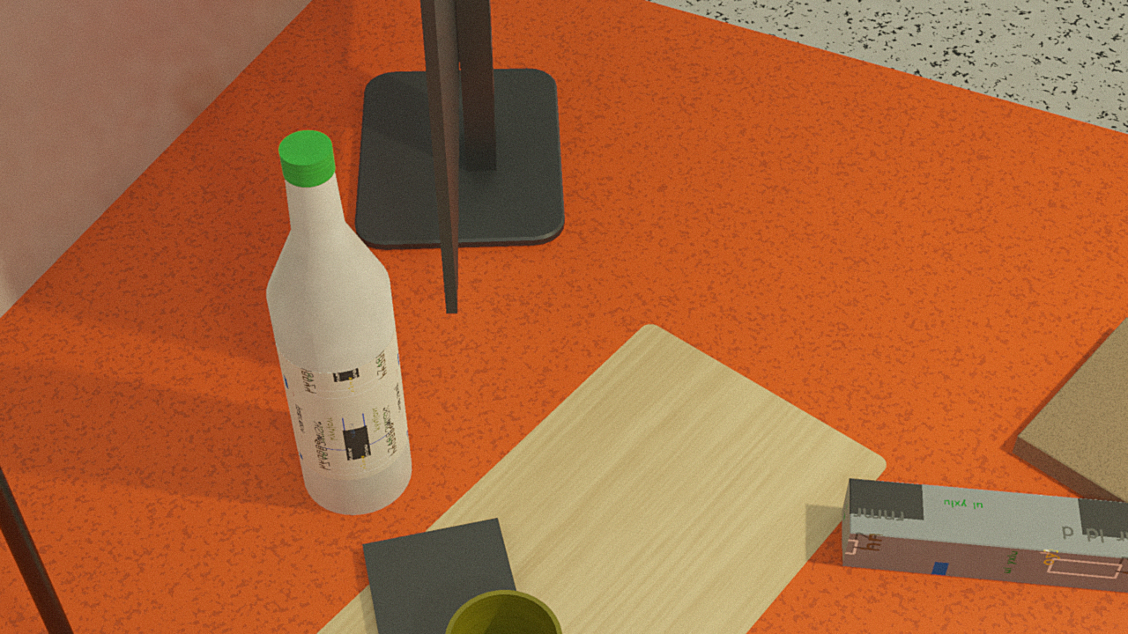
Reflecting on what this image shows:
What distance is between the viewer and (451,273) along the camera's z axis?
103.6 cm

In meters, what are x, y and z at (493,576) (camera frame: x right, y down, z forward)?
(-0.047, 0.172, 1.029)

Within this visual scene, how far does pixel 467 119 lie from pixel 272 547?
0.39 metres

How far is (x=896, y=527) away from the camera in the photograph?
101.7cm

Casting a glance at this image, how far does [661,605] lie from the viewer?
3.357 ft

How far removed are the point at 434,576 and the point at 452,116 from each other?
31.4 centimetres

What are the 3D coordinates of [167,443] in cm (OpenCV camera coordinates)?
(-28.4, 9.1, 111.6)

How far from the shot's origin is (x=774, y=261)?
1240 millimetres

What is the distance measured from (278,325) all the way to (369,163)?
380 mm

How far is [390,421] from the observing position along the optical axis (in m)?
1.02

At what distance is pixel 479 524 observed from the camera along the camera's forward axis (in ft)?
3.47

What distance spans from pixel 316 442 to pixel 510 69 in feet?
1.62

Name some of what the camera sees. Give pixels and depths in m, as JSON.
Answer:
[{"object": "monitor", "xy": [491, 161], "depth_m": 1.292}]

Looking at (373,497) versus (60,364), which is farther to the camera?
(60,364)

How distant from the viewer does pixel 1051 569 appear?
3.344 feet

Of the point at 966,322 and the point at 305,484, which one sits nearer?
the point at 305,484

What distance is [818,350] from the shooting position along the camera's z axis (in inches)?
46.30
